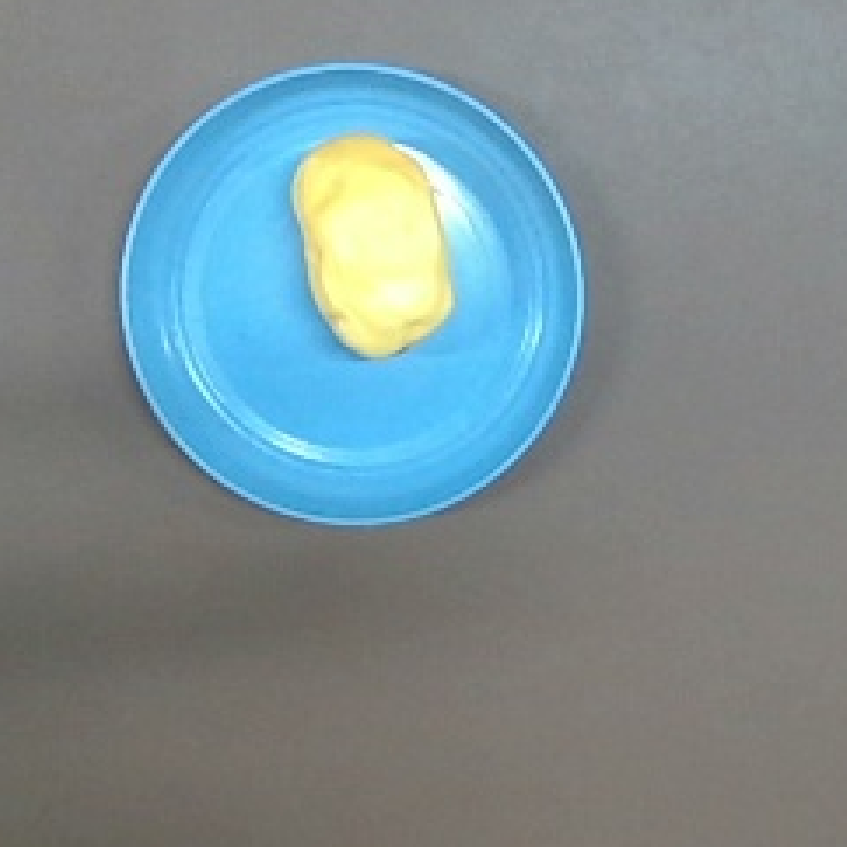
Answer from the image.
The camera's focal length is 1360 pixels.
What's smaller in real life, the plate at pixel (327, 435) or the yellow potato? Answer: The yellow potato.
In the displayed image, does the yellow potato lie down or up relative to the plate at pixel (327, 435)? Answer: Up.
